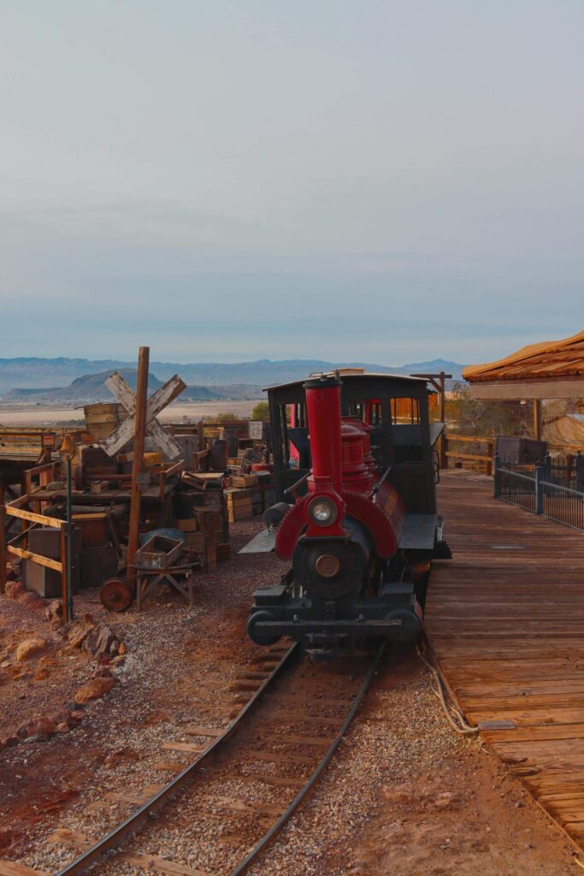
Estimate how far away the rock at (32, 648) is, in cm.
928.9
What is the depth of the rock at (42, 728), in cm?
679.3
